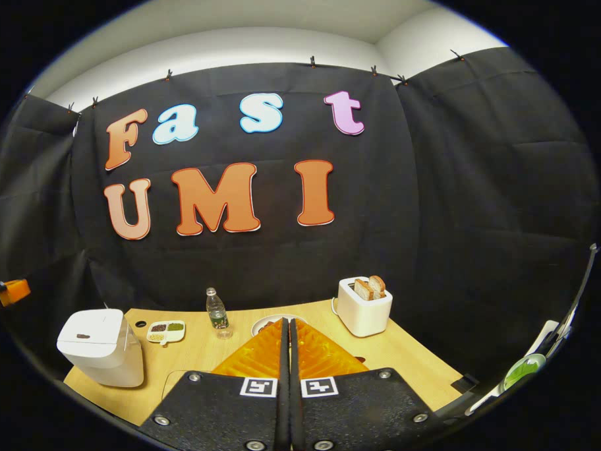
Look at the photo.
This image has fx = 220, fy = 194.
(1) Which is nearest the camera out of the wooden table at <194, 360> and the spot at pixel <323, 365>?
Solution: The spot at pixel <323, 365>
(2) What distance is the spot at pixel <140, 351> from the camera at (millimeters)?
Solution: 403mm
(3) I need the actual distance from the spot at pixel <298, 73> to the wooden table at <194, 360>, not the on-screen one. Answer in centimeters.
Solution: 143.7cm
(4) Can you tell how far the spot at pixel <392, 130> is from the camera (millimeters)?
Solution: 914mm
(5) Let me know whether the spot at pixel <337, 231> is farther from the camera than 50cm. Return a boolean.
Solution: True
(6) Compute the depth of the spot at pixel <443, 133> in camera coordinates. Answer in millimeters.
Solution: 745mm
